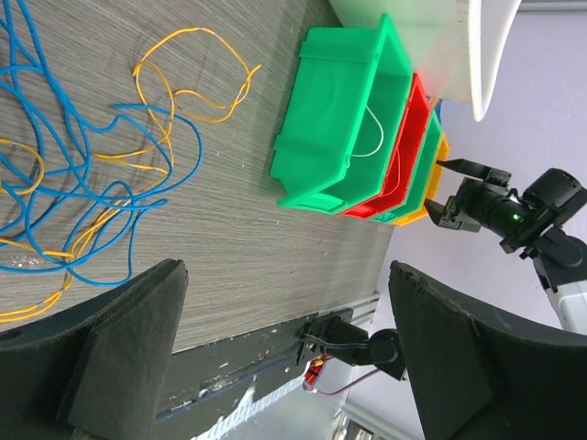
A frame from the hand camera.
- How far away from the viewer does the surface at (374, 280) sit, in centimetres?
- 81.3 centimetres
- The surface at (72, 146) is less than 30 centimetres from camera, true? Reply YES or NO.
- YES
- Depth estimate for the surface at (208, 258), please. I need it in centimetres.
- 31.1 centimetres
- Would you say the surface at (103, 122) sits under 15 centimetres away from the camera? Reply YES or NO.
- NO
